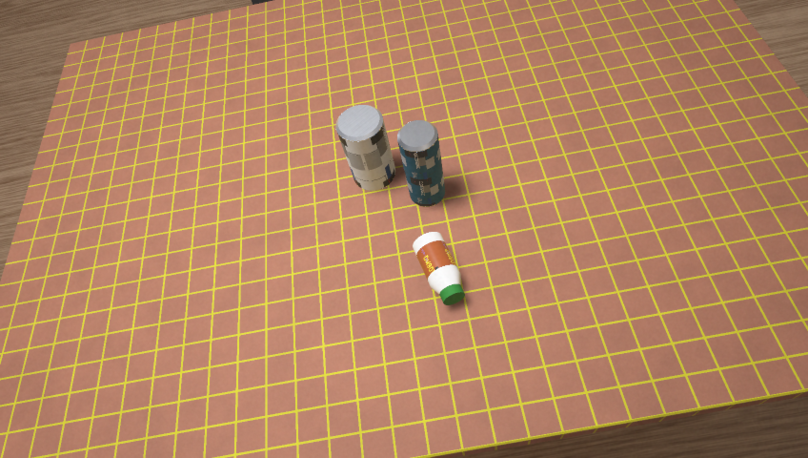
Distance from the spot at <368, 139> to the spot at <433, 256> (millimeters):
178 millimeters
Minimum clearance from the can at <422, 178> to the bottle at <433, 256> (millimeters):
64 millimeters
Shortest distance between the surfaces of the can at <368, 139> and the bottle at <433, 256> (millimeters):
125 millimeters
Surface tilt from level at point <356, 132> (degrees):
2°
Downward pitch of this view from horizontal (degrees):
57°
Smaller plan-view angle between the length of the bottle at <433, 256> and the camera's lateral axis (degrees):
70°
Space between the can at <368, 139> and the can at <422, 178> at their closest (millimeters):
32 millimeters
